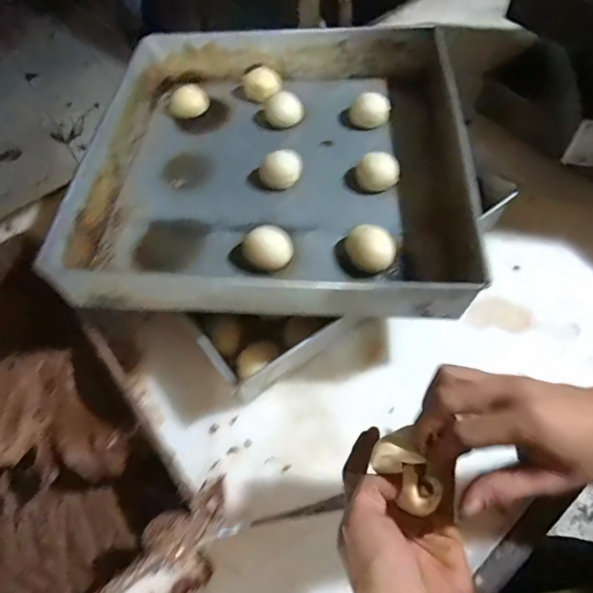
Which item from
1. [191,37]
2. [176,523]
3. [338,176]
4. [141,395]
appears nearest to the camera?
[176,523]

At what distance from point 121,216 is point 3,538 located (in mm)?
356

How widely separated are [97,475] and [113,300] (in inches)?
6.60

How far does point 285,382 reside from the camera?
1.543 ft

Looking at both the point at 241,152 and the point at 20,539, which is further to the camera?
the point at 241,152

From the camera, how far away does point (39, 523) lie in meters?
0.409

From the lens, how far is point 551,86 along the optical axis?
1.873 feet

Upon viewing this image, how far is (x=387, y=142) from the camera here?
561 millimetres

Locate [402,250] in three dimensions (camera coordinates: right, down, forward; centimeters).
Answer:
(11.8, -5.1, 46.5)

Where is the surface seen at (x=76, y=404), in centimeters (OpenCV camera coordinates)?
(-23.2, 11.4, 44.3)

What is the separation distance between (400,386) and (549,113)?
1.446 feet

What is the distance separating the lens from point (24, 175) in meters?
2.039

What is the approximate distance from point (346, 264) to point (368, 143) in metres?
0.199

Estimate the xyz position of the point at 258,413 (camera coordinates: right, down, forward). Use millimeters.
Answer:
(-41, 127, 456)

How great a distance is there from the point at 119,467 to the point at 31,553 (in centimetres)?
11.1

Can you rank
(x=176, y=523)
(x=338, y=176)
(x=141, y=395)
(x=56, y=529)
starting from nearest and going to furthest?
(x=176, y=523)
(x=56, y=529)
(x=141, y=395)
(x=338, y=176)

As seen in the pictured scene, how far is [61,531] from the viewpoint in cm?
40.2

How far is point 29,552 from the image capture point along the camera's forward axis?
15.63 inches

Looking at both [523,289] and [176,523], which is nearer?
[176,523]

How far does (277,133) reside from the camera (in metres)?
0.570

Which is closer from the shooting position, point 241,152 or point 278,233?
point 278,233

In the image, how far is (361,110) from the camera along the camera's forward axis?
563mm

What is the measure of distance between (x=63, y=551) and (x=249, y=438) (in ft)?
0.646
